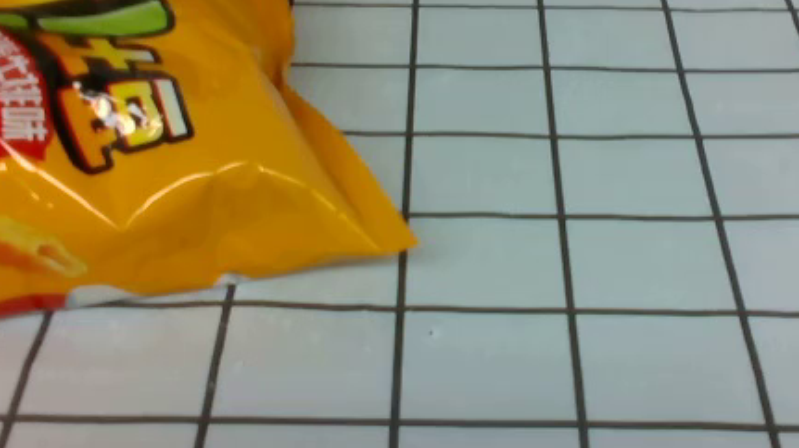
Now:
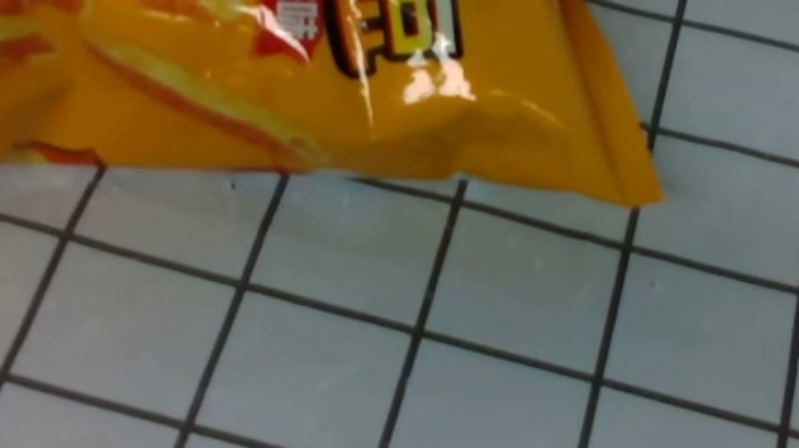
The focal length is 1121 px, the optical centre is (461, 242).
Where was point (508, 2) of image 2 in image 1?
[231, 93]
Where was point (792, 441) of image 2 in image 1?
[592, 431]
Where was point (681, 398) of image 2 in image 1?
[478, 419]
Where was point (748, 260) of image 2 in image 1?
[514, 295]
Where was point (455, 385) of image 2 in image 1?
out of view
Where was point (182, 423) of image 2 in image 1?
out of view
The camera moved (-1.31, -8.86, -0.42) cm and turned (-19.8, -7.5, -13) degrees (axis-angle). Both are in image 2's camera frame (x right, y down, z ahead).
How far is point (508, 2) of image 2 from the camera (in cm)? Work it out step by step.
Match in image 1: (231, 93)
Lens distortion: small
Corrected for the turn = (231, 93) rotated by (19.8, 7.5, 13) degrees = (453, -367)
Parallax in y = -367 - 2 = -369 px
Pixels from centre = -367 - 242 = -609 px
Depth = (focal length * move down - pixels from centre * move ahead) / parallax = (1121 * (-8.86) - (-609) * (-0.42)) / (-369) = (-9932.06 - 255.78) / (-369) = -10187.84 / (-369) = 27.6 cm
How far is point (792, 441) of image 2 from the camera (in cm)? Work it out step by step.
Match in image 1: (592, 431)
Lens distortion: small
Corrected for the turn = (592, 431) rotated by (19.8, 7.5, 13) degrees = (741, 85)
Parallax in y = 85 - 441 = -356 px
Pixels from centre = 85 - 242 = -157 px
Depth = (focal length * move down - pixels from centre * move ahead) / parallax = (1121 * (-8.86) - (-157) * (-0.42)) / (-356) = (-9932.06 - 65.94) / (-356) = -9998 / (-356) = 28.1 cm
